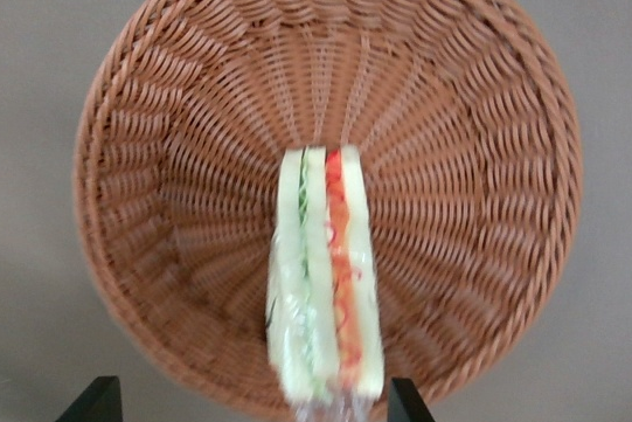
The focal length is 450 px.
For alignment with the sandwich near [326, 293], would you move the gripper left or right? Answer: right
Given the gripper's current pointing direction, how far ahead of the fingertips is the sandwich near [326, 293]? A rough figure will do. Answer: ~0.07m
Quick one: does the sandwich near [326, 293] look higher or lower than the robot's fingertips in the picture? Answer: higher
